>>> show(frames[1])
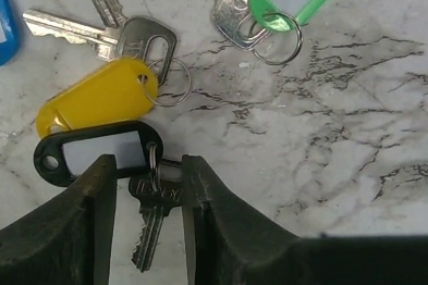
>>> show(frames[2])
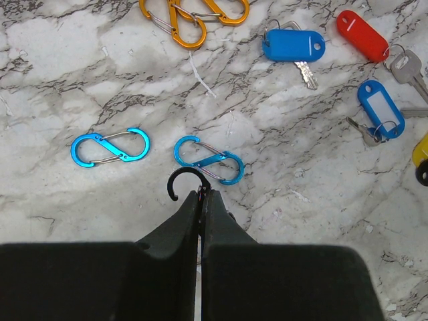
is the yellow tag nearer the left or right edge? right
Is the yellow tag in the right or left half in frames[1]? left
